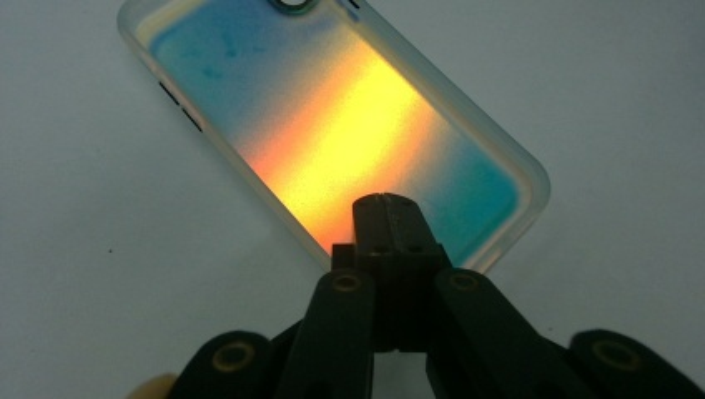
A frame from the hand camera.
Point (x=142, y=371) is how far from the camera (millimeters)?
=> 100 millimeters
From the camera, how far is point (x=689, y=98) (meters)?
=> 0.139 meters
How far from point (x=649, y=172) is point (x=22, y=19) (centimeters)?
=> 23.4 centimeters
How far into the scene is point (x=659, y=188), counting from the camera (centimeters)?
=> 12.7 centimeters
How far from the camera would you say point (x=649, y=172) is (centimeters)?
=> 12.9 centimeters
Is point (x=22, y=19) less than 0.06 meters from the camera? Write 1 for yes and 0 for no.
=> 0
